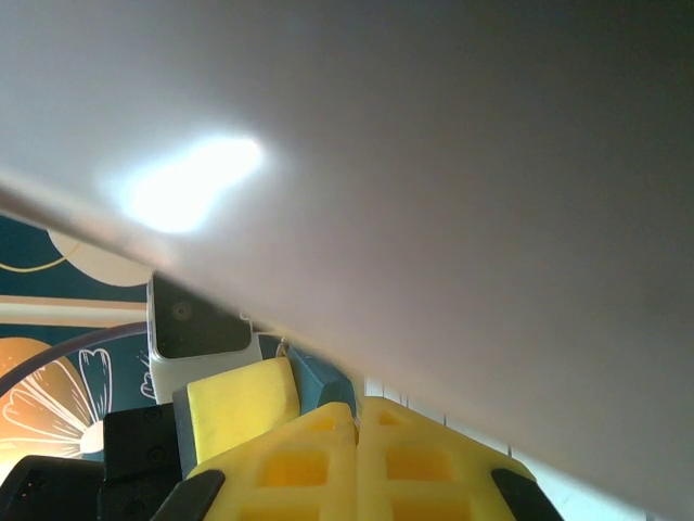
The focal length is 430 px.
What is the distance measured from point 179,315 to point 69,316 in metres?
0.609

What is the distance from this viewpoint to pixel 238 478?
0.062 meters

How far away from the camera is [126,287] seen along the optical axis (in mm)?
693

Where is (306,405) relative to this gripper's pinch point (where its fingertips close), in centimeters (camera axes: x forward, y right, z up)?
(1.4, -1.2, -0.1)

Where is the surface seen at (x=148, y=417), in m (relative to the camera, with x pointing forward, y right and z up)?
(0.162, -0.076, -0.058)

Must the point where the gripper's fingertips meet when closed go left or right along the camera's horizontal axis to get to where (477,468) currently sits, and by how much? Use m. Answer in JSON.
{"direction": "right", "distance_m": 0.017}

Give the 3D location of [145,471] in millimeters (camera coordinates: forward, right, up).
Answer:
(152, -72, -74)

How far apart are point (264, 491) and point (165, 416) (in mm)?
123

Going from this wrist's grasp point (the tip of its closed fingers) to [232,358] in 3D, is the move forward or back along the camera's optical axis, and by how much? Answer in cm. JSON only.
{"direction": "forward", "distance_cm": 10.3}

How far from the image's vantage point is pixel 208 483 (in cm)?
6.1

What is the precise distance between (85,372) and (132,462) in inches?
24.70

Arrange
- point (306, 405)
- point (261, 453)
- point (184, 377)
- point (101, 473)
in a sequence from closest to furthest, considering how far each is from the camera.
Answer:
point (261, 453), point (306, 405), point (184, 377), point (101, 473)

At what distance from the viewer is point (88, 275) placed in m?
0.686

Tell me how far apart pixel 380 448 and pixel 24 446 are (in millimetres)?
801

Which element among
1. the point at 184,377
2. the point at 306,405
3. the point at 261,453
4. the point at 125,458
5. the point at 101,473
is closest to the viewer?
the point at 261,453

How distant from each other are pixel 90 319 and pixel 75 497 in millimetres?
559

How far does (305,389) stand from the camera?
0.109 meters

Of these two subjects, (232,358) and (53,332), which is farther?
(53,332)

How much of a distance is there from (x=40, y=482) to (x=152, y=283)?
10.8 cm

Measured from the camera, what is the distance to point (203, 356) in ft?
0.629

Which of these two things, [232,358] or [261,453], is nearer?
[261,453]

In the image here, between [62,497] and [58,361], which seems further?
[58,361]

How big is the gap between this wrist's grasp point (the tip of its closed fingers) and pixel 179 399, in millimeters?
68

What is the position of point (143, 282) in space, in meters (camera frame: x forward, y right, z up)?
(0.699, -0.333, -0.029)

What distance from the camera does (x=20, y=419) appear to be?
2.131 feet

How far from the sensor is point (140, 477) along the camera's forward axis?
0.151m

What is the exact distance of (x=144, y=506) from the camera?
0.147m
